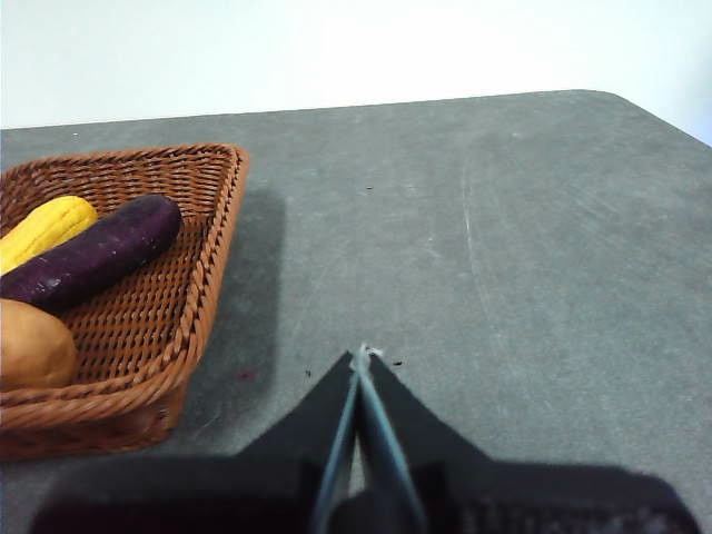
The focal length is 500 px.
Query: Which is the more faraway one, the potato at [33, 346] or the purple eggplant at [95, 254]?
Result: The purple eggplant.
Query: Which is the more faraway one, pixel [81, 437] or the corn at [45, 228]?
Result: The corn at [45, 228].
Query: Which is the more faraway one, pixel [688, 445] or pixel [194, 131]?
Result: Pixel [194, 131].
